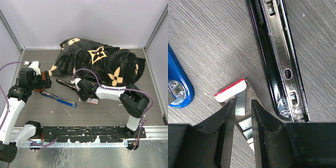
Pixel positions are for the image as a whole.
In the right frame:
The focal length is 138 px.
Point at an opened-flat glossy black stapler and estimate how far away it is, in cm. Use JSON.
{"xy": [278, 52], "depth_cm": 11.6}
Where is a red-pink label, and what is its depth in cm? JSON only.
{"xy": [229, 90], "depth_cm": 14.5}
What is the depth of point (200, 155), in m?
0.048
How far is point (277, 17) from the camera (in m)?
0.109
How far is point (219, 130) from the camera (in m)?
0.065
